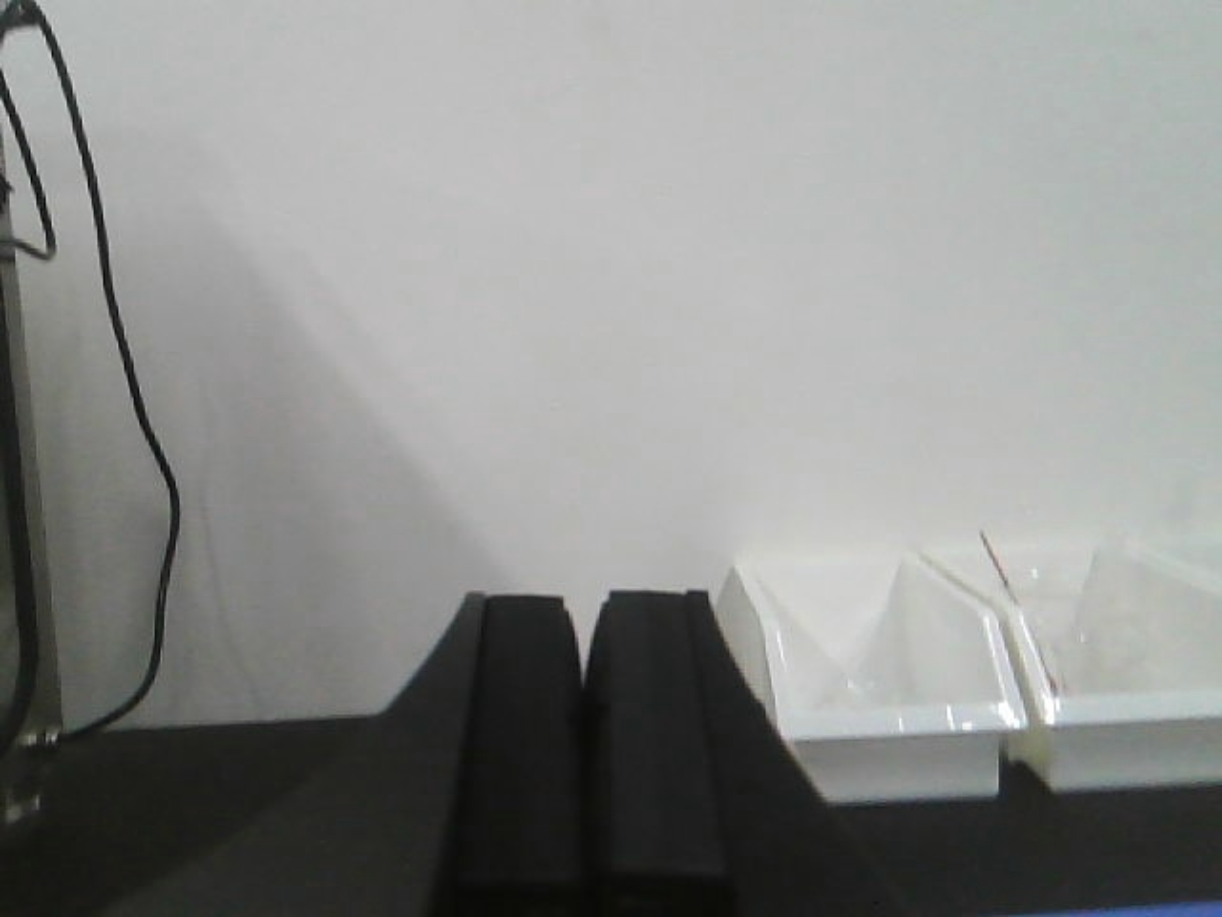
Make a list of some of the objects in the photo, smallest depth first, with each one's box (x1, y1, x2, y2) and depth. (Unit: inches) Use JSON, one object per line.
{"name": "white plastic bin", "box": [928, 543, 1222, 791], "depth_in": 29.9}
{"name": "white plastic bin", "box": [716, 556, 1025, 802], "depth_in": 30.9}

